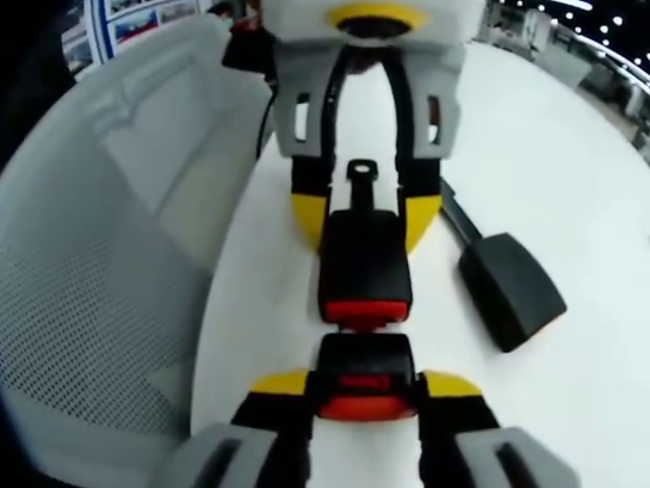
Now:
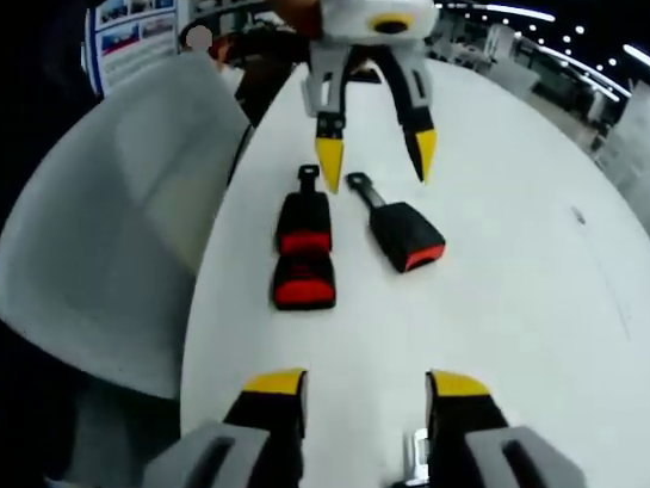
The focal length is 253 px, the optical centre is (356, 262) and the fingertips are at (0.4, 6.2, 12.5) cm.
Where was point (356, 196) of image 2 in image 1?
[439, 220]
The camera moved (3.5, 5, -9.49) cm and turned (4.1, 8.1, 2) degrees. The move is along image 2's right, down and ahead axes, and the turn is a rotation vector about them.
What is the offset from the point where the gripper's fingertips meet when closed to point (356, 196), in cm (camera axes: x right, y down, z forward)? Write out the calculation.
Match in image 1: (439, 220)
Lens distortion: small
Corrected for the turn = (439, 220) rotated by (-4.1, -8.1, -2) degrees = (399, 237)
Disparity in x = 399 - 356 = 43 px
Pixels from centre = 399 - 356 = 43 px
Depth = (focal length * move right - pixels from centre * move ahead) / disparity = (253 * 3.5 - 43 * (-9.49)) / 43 = (885.5 - (-408.07)) / 43 = 1293.57 / 43 = 30.1 cm
Right of the camera ~ -0.1 cm
Down from the camera ~ -8.1 cm
Offset = (right, down, depth) - fingertips = (-0.1, -8.1, 30.1) - (0.4, 6.2, 12.5) = (-0.5, -14.3, 17.6) cm
Between the fingers? no
